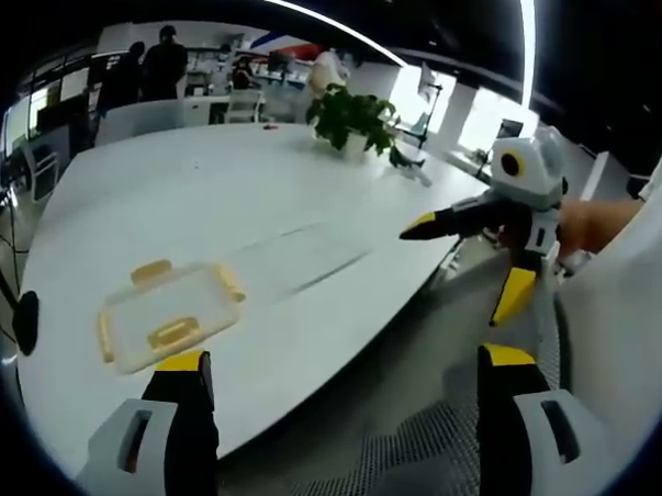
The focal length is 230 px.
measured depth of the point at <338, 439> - 16.7 cm
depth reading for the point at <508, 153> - 16.4 cm
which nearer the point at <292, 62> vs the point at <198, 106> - The point at <198, 106>
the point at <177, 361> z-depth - 7.8 cm
